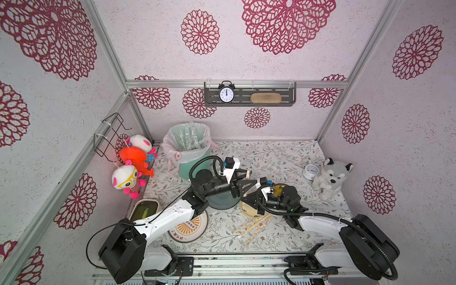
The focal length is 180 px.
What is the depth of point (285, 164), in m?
1.116
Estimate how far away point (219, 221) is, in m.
0.884
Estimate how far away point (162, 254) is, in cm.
60.4
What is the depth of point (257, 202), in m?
0.591
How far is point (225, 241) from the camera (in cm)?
82.4
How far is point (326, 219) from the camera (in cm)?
55.5
